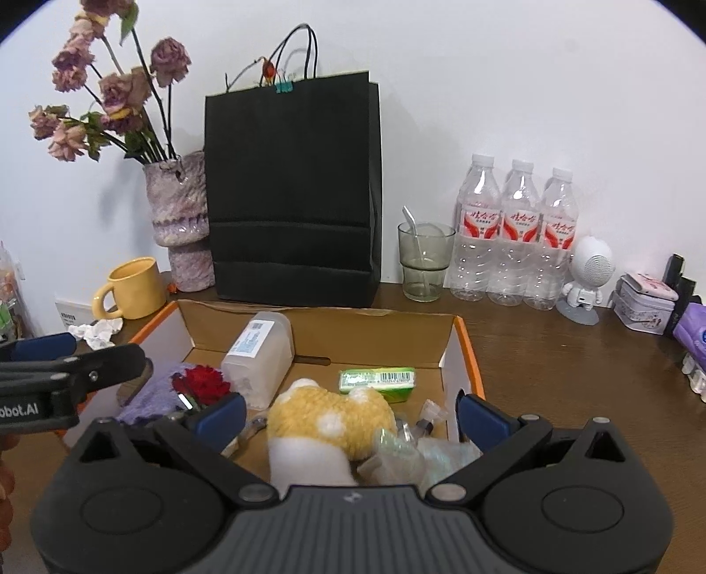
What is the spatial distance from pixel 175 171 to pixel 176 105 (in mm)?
199

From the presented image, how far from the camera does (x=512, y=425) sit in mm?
92

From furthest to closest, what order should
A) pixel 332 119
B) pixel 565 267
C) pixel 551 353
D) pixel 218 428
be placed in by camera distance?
pixel 565 267 > pixel 551 353 > pixel 332 119 > pixel 218 428

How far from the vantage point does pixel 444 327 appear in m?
0.33

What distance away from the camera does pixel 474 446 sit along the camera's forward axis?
0.20 m

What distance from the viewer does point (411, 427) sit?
0.934ft

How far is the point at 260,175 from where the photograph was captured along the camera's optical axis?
40.3 cm

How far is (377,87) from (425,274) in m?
0.29

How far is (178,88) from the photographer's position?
43.8 centimetres

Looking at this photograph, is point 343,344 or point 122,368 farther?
point 343,344

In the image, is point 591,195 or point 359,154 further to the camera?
point 591,195

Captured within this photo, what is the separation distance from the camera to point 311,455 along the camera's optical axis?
0.641 feet

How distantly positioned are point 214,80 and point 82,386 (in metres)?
0.57

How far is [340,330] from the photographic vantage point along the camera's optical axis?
0.34 metres

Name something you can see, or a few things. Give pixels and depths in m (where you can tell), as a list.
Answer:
- glass [424, 261]
- open cardboard box [380, 338]: 0.342 m
- white figurine [585, 281]: 0.416 m
- green packet [377, 382]: 0.270 m
- red fabric flower [201, 382]: 0.257 m
- purple cloth [148, 398]: 0.264 m

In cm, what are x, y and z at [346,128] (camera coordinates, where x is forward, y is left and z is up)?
(34.5, 1.0, 22.6)

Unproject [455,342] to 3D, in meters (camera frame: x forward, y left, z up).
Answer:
(0.309, -0.098, -0.024)

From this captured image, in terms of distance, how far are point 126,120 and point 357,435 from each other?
18.85 inches
